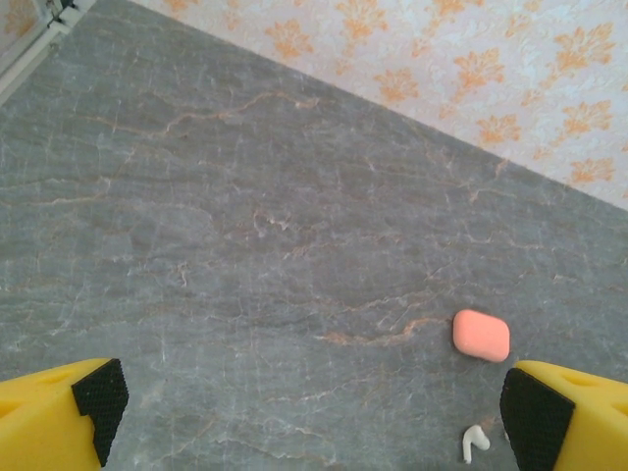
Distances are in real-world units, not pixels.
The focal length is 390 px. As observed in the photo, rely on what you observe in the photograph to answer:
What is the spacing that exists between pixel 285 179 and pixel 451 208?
0.674 ft

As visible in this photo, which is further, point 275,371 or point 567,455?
point 275,371

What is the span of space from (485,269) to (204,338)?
31.6 cm

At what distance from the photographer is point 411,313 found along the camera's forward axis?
1.293 feet

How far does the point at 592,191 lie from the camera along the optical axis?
0.538 metres

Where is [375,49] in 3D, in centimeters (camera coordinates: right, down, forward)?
(7.6, -21.5, 44.3)

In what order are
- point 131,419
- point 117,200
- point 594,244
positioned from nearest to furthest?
1. point 131,419
2. point 117,200
3. point 594,244

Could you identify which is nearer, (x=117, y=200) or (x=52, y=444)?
(x=52, y=444)

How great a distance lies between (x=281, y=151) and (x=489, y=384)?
0.327 m

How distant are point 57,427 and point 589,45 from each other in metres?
0.502

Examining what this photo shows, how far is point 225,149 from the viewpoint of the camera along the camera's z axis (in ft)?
1.366

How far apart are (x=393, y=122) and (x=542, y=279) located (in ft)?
0.866

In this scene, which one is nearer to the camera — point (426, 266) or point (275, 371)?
point (275, 371)

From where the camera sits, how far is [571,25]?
36.8 cm

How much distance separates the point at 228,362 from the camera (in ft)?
1.084

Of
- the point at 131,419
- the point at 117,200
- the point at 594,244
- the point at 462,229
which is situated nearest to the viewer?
the point at 131,419

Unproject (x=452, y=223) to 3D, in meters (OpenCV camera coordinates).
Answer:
(0.170, -0.016, 0.456)

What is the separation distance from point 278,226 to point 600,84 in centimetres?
37.5

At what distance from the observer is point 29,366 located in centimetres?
29.3

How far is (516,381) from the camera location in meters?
0.087

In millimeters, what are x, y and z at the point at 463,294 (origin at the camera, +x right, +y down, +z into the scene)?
(168, 64, 419)

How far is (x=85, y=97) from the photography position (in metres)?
0.399

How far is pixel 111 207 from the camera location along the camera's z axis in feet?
1.178
